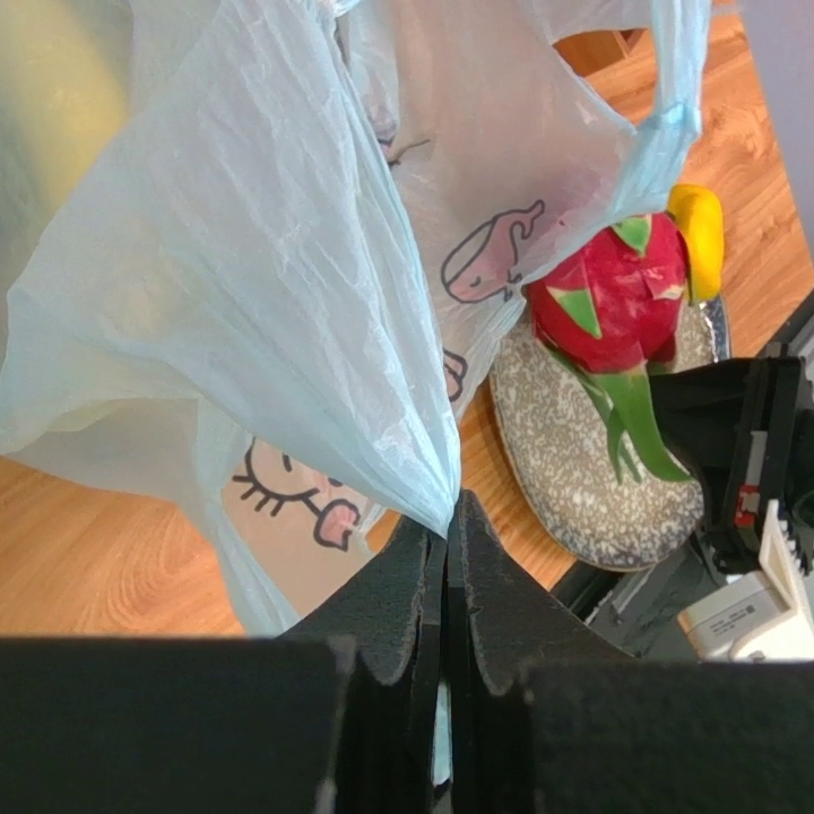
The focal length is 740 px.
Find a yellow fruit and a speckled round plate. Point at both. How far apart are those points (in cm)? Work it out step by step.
Yellow fruit: at (693, 205), depth ≈ 48.5 cm
Speckled round plate: at (623, 524), depth ≈ 52.0 cm
Offset across the image ≈ 22.0 cm
Depth offset = 52.0 − 48.5 = 3.5 cm
Straight-line distance = √(offset across the image² + depth offset²) = √(22.0² + 3.5²) = 22.3 cm
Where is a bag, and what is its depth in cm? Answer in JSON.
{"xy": [19, 233], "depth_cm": 25.9}
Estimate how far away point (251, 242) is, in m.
0.122
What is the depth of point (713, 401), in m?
0.383
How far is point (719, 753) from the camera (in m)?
0.030
